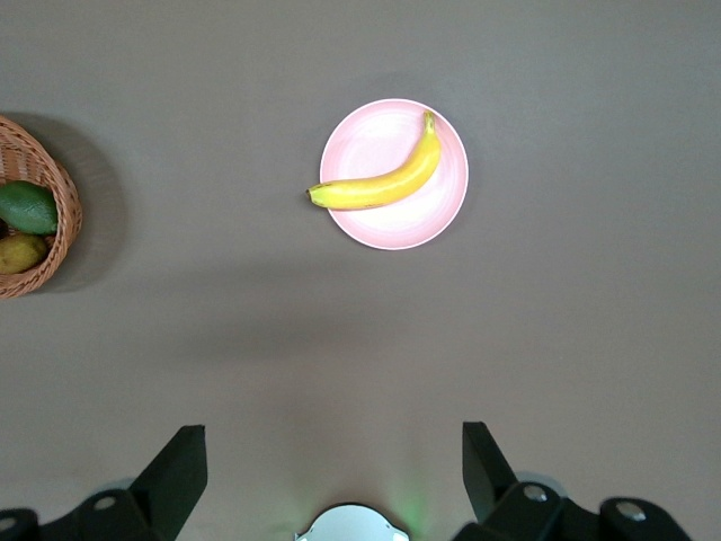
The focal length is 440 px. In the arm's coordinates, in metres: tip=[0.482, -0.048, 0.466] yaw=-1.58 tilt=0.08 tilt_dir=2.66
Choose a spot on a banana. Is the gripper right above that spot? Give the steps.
Banana: pixel (368, 192)
Spot straight below the gripper: (364, 252)
Offset right in the picture ~ 0.008 m
Offset up in the picture ~ 0.085 m
Picture right, in the arm's axes = (cos(yaw), sin(yaw)) = (cos(-1.58), sin(-1.58)) = (-0.009, -1.000)
Picture up, in the arm's axes = (-sin(yaw), cos(yaw)) = (1.000, -0.009)
Move = offset right * picture right + offset up * picture up = 0.008 * (-0.009, -1.000) + 0.085 * (1.000, -0.009) = (0.085, -0.009) m
Target = tip + move = (0.482, -0.048) + (0.085, -0.009) = (0.567, -0.057) m
Length of the move = sqrt(0.085**2 + (-0.009)**2) = 0.085 m
Lined up (within 0.02 m)? 0.085 >= 0.02, so no
